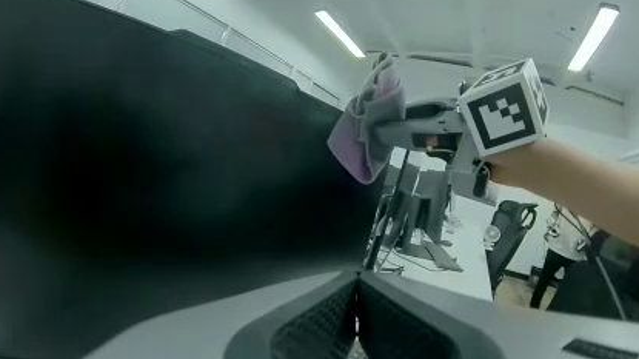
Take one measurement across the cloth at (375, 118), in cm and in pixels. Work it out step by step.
Physical size ~ 13.2 cm
Edges: (345, 168), (399, 80)
Size in the image = sqrt((399 - 345)**2 + (168 - 80)**2) = 103 px
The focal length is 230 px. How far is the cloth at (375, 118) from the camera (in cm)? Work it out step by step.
Distance = focal length * physical size / size in the image = 230 * 13.2 / 103 = 29.5 cm
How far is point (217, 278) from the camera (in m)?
0.203
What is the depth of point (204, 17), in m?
2.138
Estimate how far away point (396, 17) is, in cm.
342.4
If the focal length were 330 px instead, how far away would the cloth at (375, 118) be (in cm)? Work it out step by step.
Distance = focal length * physical size / size in the image = 330 * 13.2 / 103 = 42.3 cm
